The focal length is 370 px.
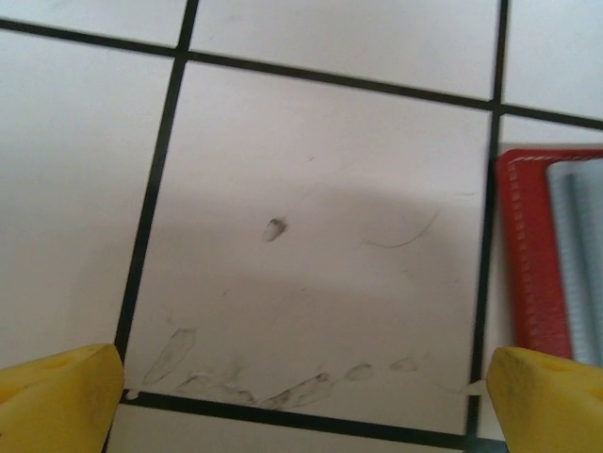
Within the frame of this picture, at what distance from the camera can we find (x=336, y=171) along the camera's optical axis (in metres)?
0.111

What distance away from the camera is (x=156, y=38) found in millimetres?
114

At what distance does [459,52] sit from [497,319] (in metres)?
0.084

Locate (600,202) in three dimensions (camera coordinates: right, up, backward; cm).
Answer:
(8.8, 0.8, -10.8)

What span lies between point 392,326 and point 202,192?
67 millimetres

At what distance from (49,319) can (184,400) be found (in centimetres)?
4.3

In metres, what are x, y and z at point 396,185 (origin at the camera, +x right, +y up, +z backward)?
(0.029, 0.013, -0.112)

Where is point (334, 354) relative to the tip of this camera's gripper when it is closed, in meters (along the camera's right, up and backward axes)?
(0.008, -0.001, -0.010)

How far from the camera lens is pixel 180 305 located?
0.340 feet

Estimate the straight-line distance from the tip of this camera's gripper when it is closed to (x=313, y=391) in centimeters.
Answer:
1.4

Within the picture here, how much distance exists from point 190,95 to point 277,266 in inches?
2.27

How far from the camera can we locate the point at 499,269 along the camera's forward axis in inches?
4.32

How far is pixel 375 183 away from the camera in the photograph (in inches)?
4.38

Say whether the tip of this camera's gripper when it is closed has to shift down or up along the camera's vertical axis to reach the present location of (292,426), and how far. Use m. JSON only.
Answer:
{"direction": "down", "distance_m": 0.020}

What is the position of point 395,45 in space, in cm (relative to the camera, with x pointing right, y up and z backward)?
(3.0, 5.8, -11.8)

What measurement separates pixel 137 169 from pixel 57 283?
3.8 centimetres

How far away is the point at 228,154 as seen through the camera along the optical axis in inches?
4.34

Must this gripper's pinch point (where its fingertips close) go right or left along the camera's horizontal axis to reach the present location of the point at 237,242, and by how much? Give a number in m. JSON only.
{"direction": "left", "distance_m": 0.019}

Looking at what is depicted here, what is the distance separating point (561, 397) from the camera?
0.070m

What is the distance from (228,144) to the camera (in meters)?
0.111

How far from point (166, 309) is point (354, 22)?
0.344ft

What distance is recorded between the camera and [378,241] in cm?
10.9
